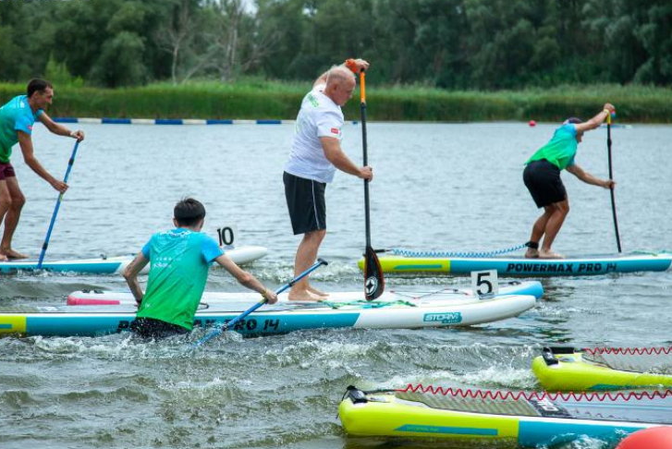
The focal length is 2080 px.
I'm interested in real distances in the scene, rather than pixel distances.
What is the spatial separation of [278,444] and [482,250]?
18.1 metres

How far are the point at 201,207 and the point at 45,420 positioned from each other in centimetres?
264

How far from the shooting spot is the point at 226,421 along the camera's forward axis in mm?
13062

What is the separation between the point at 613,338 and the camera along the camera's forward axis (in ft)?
60.5

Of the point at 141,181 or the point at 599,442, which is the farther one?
the point at 141,181

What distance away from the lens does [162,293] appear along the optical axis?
50.1 ft

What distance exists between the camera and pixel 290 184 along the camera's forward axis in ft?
59.6

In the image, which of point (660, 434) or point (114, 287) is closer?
point (660, 434)

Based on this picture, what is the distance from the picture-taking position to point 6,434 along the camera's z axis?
40.9 ft

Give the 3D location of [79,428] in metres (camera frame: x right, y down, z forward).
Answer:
(-1.57, 1.25, 12.73)

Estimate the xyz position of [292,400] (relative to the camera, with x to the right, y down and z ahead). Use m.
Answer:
(-0.29, 1.18, 14.00)

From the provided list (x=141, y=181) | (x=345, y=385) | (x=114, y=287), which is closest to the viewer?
(x=345, y=385)

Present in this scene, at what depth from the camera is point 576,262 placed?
24.9 m

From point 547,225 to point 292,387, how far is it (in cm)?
1103

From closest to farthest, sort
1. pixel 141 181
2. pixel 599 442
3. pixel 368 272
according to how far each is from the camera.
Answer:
pixel 599 442, pixel 368 272, pixel 141 181

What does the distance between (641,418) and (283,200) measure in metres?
31.8

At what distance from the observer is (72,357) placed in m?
15.7

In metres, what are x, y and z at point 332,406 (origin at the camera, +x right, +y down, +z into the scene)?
(-0.02, 1.21, 13.88)

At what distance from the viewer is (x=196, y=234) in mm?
14985

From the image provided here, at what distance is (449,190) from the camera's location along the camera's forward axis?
49.9m

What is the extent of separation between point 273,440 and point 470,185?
133 feet

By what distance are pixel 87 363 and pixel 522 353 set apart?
3584 millimetres

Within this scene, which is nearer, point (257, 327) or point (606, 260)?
point (257, 327)
